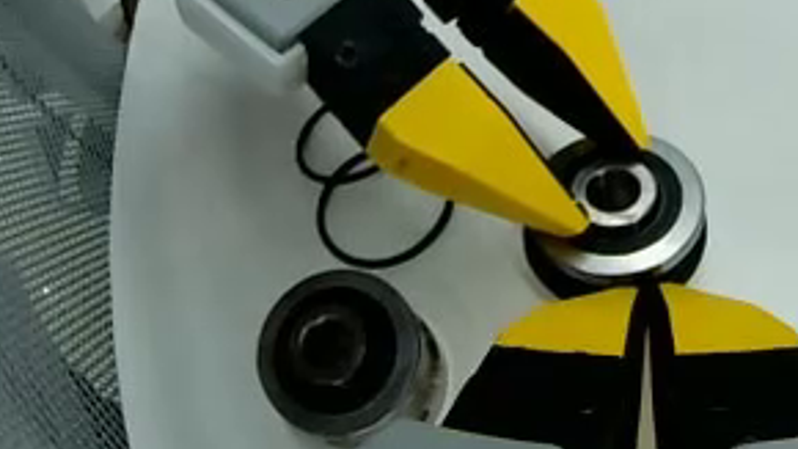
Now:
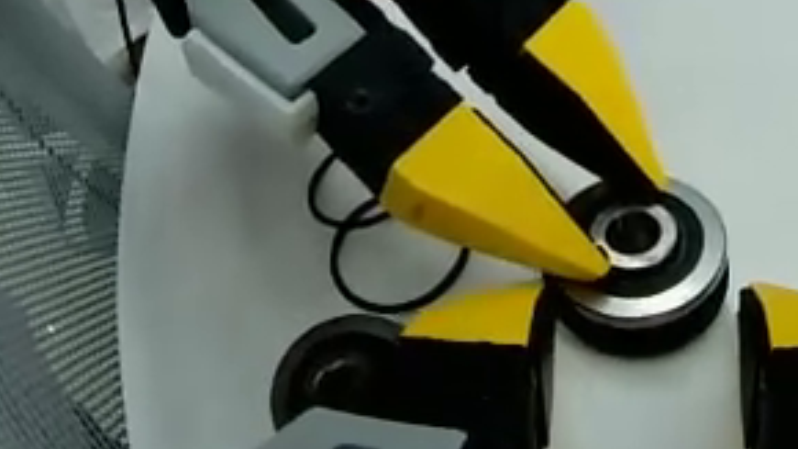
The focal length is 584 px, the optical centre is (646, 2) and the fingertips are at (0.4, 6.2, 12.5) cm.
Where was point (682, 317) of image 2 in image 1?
[658, 276]
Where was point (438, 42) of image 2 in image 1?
out of view
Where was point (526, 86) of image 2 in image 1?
[514, 42]
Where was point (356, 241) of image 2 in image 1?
[343, 195]
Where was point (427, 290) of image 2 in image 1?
[412, 245]
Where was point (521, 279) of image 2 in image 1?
[505, 235]
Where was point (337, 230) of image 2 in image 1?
[324, 185]
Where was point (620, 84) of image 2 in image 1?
[607, 42]
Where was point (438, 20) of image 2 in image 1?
out of view
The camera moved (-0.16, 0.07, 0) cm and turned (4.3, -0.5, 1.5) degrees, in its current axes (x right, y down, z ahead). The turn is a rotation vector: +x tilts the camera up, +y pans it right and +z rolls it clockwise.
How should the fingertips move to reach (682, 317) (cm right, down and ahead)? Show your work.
In image 1: (658, 276)
Lens distortion: too large to triangulate
Depth by eye ≈ 11.3 cm
Right of the camera ≈ 0.8 cm
Down from the camera ≈ 6.8 cm
Offset = (right, down, depth) - fingertips = (0.8, 6.8, 11.3) - (0.4, 6.2, 12.5) = (0.4, 0.6, -1.2) cm
Between the fingers? yes
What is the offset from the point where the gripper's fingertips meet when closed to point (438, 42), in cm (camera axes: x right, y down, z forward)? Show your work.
In image 1: out of view, so can't triangulate
Depth by eye ≈ 13.9 cm
Right of the camera ≈ -5.2 cm
Down from the camera ≈ 1.0 cm
Offset = (right, down, depth) - fingertips = (-5.2, 1.0, 13.9) - (0.4, 6.2, 12.5) = (-5.6, -5.2, 1.4) cm
Between the fingers? no
